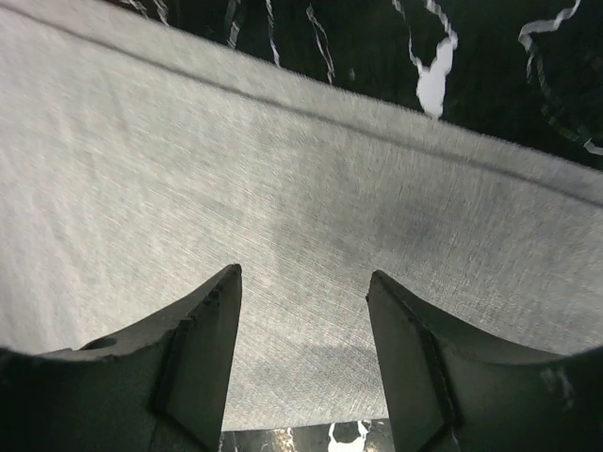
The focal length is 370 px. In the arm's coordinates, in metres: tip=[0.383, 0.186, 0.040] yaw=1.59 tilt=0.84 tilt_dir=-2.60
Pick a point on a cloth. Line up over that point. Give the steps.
Cloth: at (166, 157)
Where the gripper would land: (331, 261)
Gap right in the image ≈ -0.102 m
Gap up in the image ≈ 0.051 m
Image right, in the arm's axes = (cos(yaw), sin(yaw)) = (cos(1.59), sin(1.59)) = (-0.019, 1.000)
Image up, in the arm's axes = (-sin(yaw), cos(yaw)) = (-1.000, -0.019)
Move = gap right × image right + gap up × image up = -0.102 × (-0.019, 1.000) + 0.051 × (-1.000, -0.019) = (-0.049, -0.103) m
Target = tip + move = (0.383, 0.186) + (-0.049, -0.103) = (0.334, 0.083) m
Distance to move = √((-0.049)² + (-0.103)²) = 0.114 m
Lined up before the move (within 0.02 m)? 0.114 ≥ 0.02, so no
